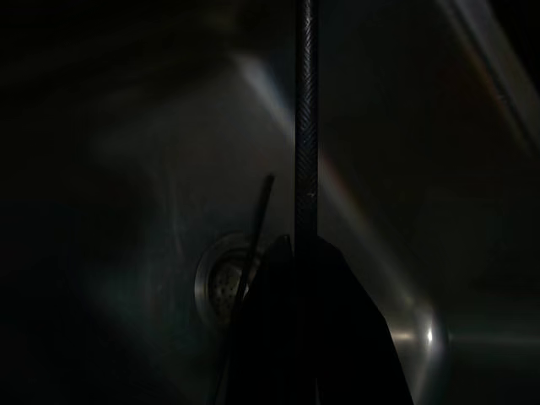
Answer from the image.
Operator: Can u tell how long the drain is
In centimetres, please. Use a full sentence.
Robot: The overall length of the drain works out to 7.8 centimeters.
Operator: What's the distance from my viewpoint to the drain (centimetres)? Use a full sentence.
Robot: Along the camera's viewing axis, the drain is 30.1 centimeters out.
